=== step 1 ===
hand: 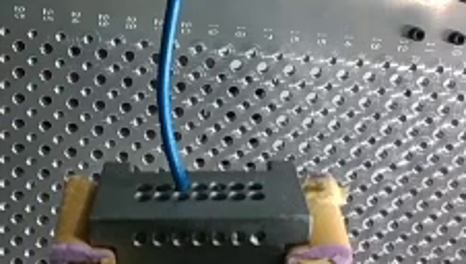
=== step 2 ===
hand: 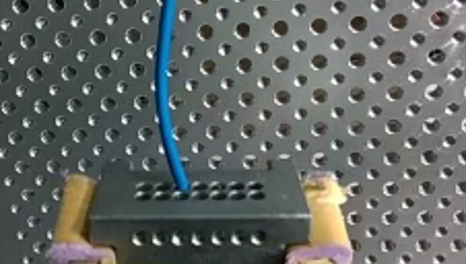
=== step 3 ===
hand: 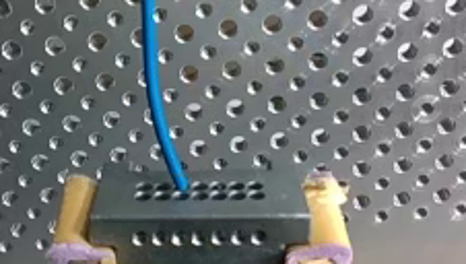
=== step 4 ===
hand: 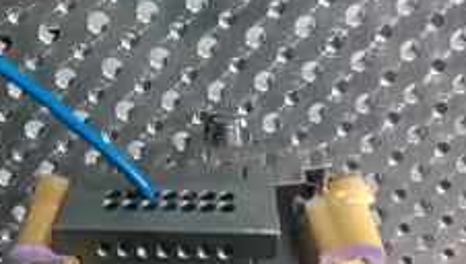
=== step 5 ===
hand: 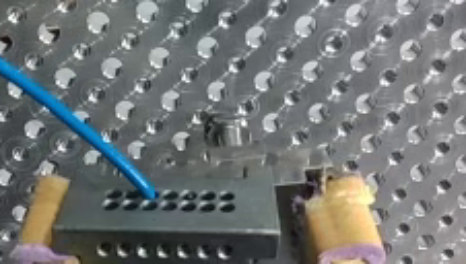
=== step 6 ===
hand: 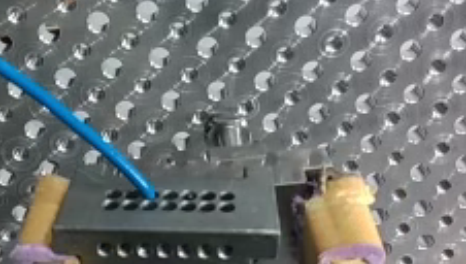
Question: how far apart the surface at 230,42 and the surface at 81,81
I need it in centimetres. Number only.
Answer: 6.2

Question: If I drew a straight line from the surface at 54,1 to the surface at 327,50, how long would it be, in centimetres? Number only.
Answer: 10.9

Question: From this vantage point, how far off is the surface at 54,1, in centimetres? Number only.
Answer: 23.2

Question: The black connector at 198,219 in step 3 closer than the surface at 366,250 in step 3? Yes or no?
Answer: Yes

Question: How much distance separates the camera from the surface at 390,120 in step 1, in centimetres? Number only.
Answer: 49.4

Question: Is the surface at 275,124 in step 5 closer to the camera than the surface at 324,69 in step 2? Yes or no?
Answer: Yes

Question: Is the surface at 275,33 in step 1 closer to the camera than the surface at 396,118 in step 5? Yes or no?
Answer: No

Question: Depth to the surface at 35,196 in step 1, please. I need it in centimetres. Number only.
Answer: 49.5

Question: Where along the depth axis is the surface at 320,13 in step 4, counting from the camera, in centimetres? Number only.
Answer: 24.4

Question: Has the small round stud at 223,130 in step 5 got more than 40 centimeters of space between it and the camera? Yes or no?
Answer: No

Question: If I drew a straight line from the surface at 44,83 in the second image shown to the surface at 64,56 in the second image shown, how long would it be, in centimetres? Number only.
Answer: 2.2

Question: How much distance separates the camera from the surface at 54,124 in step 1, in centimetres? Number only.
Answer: 47.6

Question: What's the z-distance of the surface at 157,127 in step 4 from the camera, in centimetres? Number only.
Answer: 26.3

